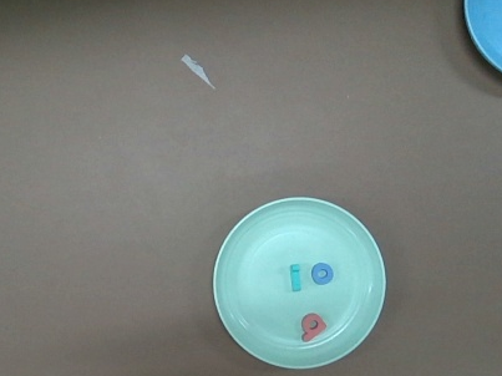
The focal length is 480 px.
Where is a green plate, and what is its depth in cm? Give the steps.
Location: (302, 232)
Edges: (213, 283), (385, 283)
Apparent size = 385 - 213 = 172 px
Actual size ≈ 19.7 cm
Distance from the camera = focal length · actual size / apparent size = 480 · 19.7 / 172 = 55.0 cm
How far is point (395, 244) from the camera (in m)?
0.575
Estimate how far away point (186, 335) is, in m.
0.581
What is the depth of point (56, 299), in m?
0.583
